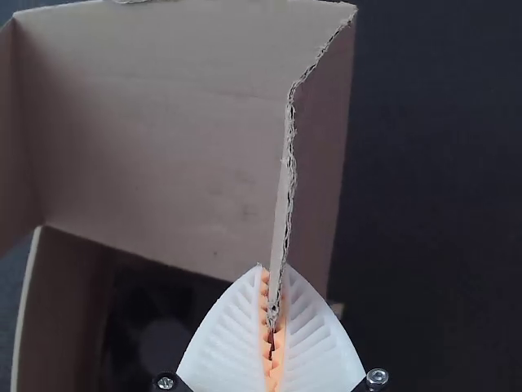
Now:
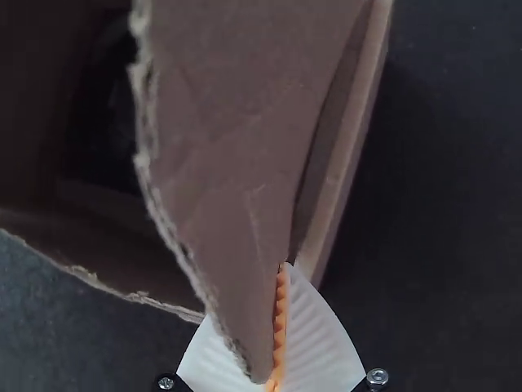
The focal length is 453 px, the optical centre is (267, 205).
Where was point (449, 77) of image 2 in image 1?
[393, 317]
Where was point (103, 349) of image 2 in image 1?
out of view
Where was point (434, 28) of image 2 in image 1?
[383, 275]
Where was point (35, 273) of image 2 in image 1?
out of view
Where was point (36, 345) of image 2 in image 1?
out of view
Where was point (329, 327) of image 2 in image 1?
moved
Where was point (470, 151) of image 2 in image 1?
[407, 371]
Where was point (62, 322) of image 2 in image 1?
out of view
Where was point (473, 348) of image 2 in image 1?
out of view
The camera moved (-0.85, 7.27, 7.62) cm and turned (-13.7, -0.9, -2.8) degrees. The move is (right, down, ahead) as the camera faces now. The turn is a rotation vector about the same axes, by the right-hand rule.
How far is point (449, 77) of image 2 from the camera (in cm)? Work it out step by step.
Match in image 1: (393, 317)
Lens distortion: too large to triangulate
Estimated depth ~ 19.8 cm
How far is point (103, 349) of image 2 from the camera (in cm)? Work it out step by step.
Match in image 1: out of view, so can't triangulate
Estimated depth ~ 23.7 cm
